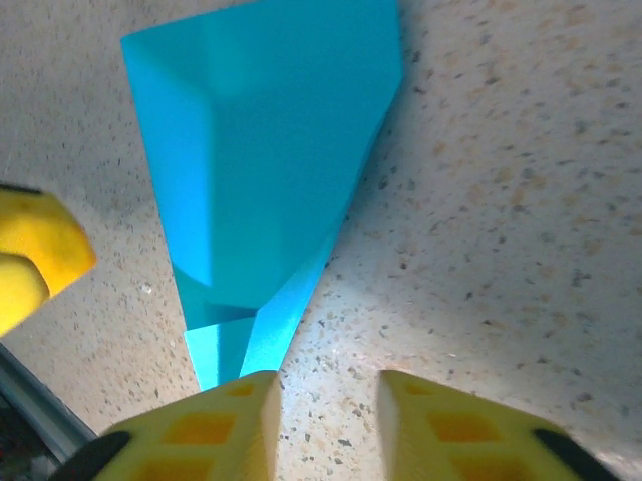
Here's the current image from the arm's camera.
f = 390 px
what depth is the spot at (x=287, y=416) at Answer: The depth is 0.162 metres.
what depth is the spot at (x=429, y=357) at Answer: The depth is 0.125 metres.
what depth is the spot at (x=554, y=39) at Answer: The depth is 0.099 metres.
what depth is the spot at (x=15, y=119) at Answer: The depth is 0.308 metres.
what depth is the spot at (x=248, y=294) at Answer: The depth is 0.135 metres.
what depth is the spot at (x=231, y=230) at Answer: The depth is 0.134 metres.
